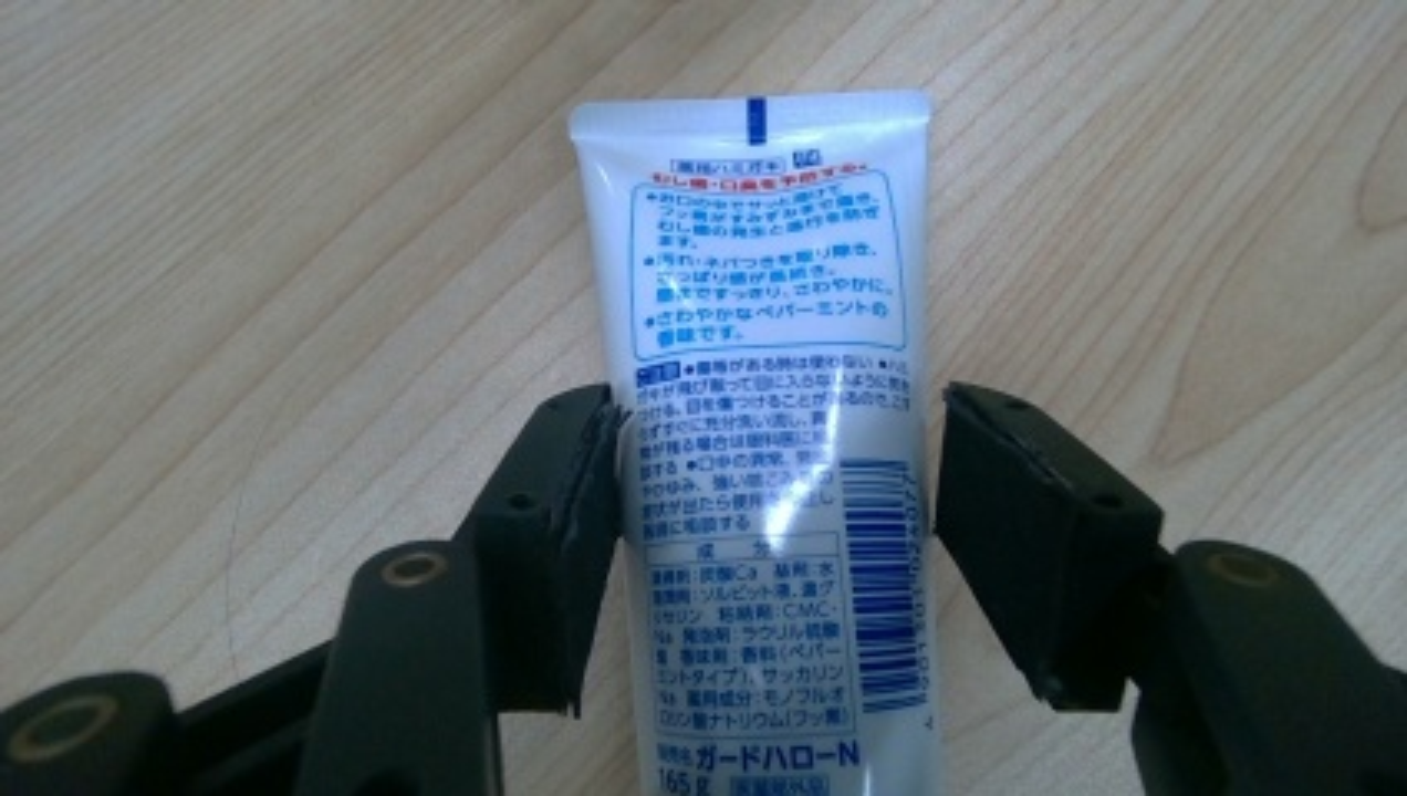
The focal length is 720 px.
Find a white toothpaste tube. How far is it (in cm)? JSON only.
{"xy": [758, 190], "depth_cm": 11.5}
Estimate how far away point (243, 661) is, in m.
0.123
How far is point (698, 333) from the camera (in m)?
0.103
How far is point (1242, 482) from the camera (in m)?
0.121
